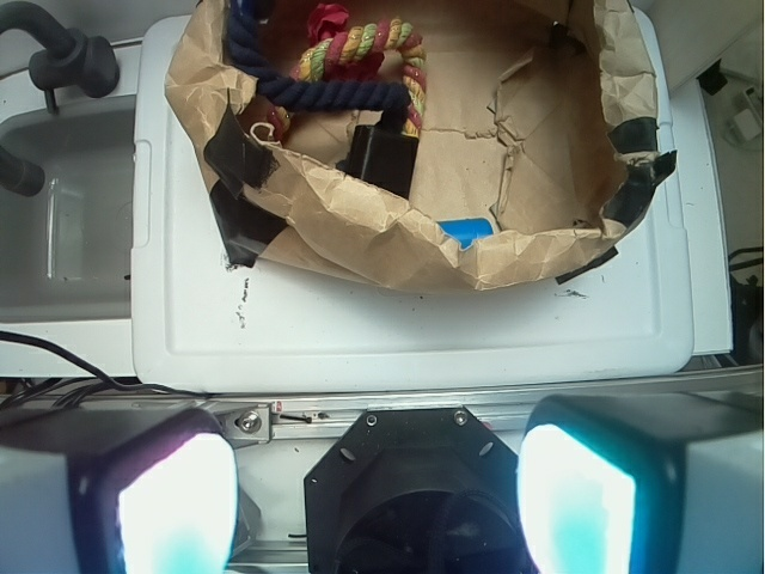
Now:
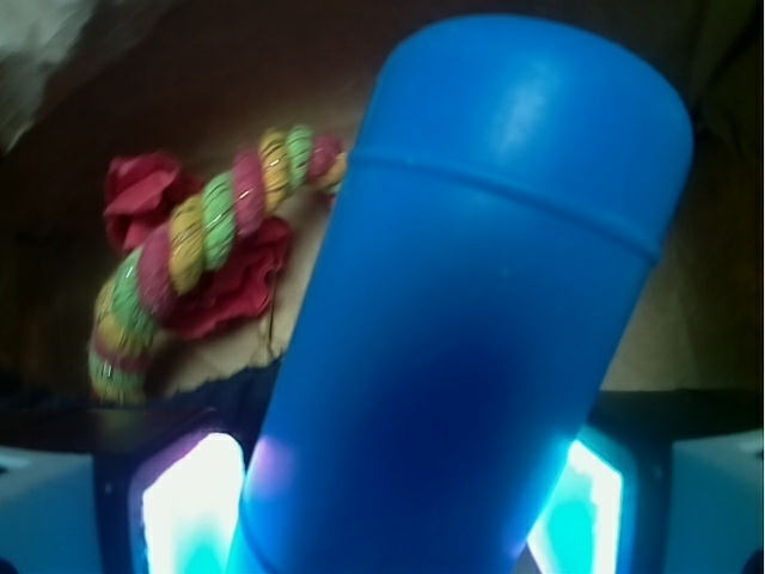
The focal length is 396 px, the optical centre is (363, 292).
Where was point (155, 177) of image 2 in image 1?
[341, 13]
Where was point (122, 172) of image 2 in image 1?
[326, 8]
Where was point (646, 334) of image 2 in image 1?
[555, 152]
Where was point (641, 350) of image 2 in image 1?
[551, 159]
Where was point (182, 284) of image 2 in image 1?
[345, 57]
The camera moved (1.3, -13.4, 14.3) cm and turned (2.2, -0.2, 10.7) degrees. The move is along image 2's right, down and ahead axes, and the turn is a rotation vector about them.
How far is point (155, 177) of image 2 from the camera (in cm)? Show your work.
Same point in image 1: (341, 13)
Lens distortion: too large to triangulate
Depth by eye: about 11.2 cm
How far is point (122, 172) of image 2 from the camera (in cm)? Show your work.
Same point in image 1: (326, 8)
Lens distortion: too large to triangulate
Depth by eye: about 11.1 cm
